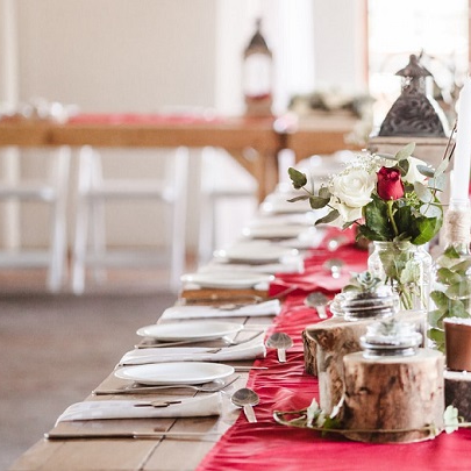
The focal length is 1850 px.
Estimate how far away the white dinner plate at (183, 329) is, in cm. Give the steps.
Edge pixels: (136, 331), (243, 328)
Actual size across the view ≈ 18.5 cm
Apparent size = sqrt((243 - 136)^2 + (331 - 328)^2) = 107 px
Distance = focal length * actual size / apparent size = 1850 * 18.5 / 107 = 319.9 cm
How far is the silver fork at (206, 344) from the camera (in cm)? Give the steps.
Edge pixels: (136, 349), (263, 333)
Actual size across the view ≈ 21.8 cm
Apparent size = sqrt((263 - 136)^2 + (349 - 333)^2) = 128 px
Distance = focal length * actual size / apparent size = 1850 * 21.8 / 128 = 315.1 cm
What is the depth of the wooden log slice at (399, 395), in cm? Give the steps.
Edge pixels: (343, 395), (444, 395)
Actual size across the view ≈ 13.5 cm
Apparent size = 444 - 343 = 101 px
Distance = focal length * actual size / apparent size = 1850 * 13.5 / 101 = 247.3 cm
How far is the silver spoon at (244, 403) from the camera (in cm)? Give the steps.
Edge pixels: (248, 388), (248, 422)
Actual size across the view ≈ 4.9 cm
Apparent size = 422 - 388 = 34 px
Distance = focal length * actual size / apparent size = 1850 * 4.9 / 34 = 266.6 cm
